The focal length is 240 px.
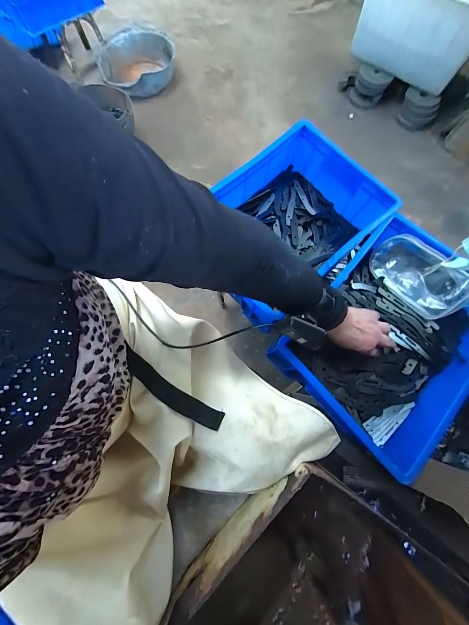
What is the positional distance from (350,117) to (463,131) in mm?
636

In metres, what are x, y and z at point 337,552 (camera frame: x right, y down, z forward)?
(0.180, 0.419, 0.409)

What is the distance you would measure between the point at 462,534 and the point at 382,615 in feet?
0.571

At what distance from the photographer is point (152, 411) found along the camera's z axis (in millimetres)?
319

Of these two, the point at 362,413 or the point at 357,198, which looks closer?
the point at 362,413

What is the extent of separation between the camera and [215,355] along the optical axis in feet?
1.190

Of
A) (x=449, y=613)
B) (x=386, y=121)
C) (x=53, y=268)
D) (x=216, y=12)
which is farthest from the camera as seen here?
(x=216, y=12)

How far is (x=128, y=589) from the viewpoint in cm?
27.4

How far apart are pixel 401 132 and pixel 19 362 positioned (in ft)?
7.198

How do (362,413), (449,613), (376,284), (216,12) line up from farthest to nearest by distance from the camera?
(216,12)
(376,284)
(362,413)
(449,613)

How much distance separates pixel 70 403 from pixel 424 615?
1.641 feet

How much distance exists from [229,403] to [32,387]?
0.728ft

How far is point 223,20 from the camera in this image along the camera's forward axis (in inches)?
67.41

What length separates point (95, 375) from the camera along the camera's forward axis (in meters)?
0.196

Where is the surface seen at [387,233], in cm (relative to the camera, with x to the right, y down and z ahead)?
(34.0, -17.5, 52.7)

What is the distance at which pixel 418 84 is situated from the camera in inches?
55.36

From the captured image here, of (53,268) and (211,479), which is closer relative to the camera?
(53,268)

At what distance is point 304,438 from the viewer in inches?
12.42

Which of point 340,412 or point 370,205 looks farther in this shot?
point 370,205

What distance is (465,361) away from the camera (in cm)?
44.3

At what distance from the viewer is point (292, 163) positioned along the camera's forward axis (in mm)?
644

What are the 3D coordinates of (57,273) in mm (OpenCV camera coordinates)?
(-101, -22, 141)

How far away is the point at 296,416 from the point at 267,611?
317mm
